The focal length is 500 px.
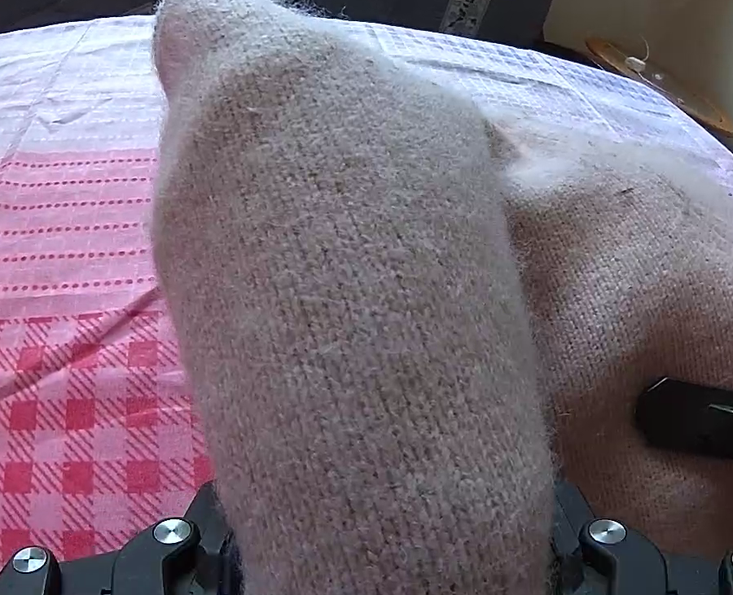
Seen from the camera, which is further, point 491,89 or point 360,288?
point 491,89

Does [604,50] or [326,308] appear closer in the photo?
[326,308]

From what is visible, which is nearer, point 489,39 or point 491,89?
point 491,89

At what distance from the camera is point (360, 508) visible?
0.257 feet

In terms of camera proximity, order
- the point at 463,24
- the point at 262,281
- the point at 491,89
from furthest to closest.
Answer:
the point at 463,24
the point at 491,89
the point at 262,281

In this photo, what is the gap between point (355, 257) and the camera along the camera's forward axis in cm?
9.3

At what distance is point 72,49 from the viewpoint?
1.237ft

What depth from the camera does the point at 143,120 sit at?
317 mm

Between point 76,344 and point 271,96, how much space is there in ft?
0.525

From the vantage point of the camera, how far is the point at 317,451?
8.3 centimetres

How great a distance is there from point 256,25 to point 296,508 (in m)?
0.110

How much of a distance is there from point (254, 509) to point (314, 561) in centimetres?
1.5

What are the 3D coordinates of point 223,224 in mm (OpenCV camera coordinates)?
(-30, -15, 100)

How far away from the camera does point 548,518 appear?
0.084m

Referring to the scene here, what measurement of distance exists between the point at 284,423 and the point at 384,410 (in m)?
0.018

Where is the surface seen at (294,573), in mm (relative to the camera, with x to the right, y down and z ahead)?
(-13, 47, 76)

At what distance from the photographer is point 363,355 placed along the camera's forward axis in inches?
3.45

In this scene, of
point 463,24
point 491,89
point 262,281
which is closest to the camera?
point 262,281

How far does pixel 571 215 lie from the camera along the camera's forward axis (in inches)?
5.73

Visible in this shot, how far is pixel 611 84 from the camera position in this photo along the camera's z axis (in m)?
0.636

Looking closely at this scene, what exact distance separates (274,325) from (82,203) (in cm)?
22.6

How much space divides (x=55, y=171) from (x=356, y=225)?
0.267 meters

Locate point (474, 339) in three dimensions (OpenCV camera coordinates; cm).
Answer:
(2.1, 0.8, 9.4)
